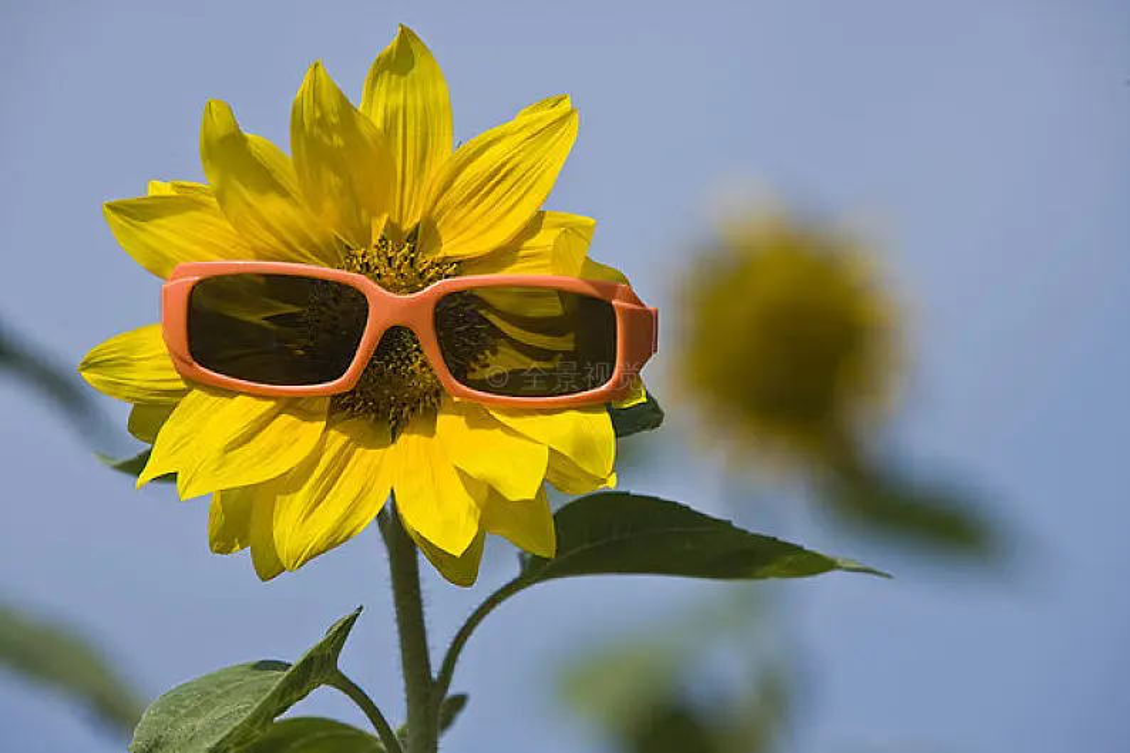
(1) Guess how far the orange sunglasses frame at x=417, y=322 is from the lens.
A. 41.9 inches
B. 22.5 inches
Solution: B
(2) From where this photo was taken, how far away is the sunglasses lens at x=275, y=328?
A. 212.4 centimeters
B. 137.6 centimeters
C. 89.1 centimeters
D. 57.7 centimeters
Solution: D
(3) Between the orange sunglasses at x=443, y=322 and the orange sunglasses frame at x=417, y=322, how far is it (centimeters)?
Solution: 0.9 centimeters
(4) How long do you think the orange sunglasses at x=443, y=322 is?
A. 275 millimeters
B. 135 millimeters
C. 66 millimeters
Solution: B
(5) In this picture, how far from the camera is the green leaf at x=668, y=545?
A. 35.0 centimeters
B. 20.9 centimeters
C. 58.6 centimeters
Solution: C
